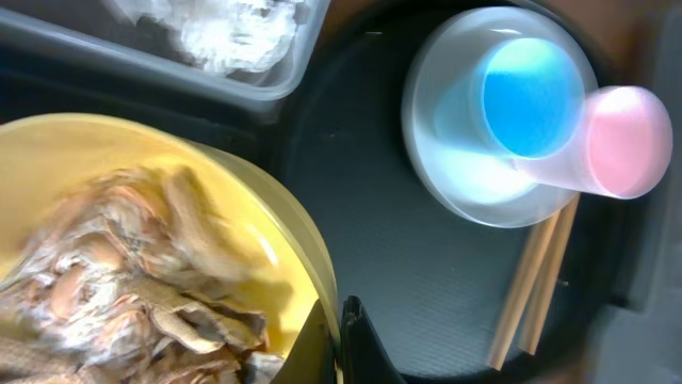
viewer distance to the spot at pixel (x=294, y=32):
25.8 cm
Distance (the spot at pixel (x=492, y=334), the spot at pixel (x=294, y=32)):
32.2 cm
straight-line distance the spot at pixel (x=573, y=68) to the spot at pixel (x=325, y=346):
25.5 cm
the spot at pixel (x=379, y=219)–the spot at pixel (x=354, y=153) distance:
6.0 cm
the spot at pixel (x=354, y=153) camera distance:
28.9 cm
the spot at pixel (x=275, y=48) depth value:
25.4 cm
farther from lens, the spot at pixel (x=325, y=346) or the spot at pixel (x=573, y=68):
The spot at pixel (x=573, y=68)
